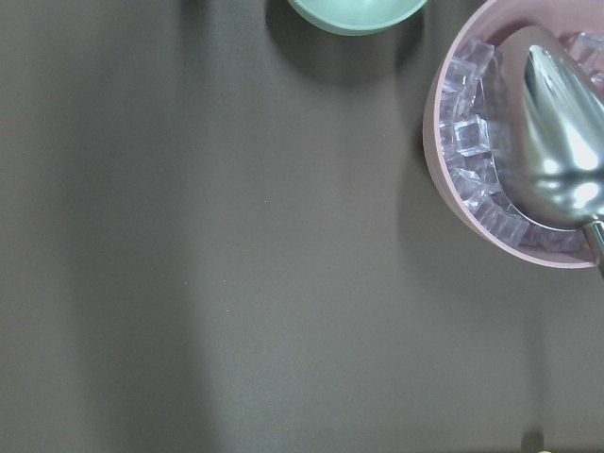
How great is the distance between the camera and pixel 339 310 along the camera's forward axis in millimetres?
378

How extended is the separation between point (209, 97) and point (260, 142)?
55 mm

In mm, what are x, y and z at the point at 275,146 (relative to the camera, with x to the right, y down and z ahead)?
(-24, -66, 367)

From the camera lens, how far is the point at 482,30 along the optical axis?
32.2 centimetres

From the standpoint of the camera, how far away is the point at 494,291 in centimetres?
39.1

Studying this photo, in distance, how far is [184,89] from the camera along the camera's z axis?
0.358 m

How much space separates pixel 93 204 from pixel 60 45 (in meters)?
0.129

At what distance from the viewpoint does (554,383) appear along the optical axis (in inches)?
15.75

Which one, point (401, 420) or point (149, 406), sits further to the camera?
point (401, 420)

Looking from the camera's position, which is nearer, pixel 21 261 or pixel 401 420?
pixel 21 261

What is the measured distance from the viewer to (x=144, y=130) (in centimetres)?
35.6

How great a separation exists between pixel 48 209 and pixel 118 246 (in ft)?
0.202

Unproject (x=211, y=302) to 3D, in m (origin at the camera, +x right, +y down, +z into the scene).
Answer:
(-0.077, 0.065, 0.366)

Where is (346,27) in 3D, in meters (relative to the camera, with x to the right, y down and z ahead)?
(0.032, -0.144, 0.319)

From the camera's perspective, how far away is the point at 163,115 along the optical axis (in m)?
0.357

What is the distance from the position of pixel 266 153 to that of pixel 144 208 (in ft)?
0.360

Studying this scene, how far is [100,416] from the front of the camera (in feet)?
1.179

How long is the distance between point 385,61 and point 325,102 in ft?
0.207

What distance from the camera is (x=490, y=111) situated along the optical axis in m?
0.324

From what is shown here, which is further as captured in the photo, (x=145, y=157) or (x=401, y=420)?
(x=401, y=420)

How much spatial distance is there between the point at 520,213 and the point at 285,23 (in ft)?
0.787
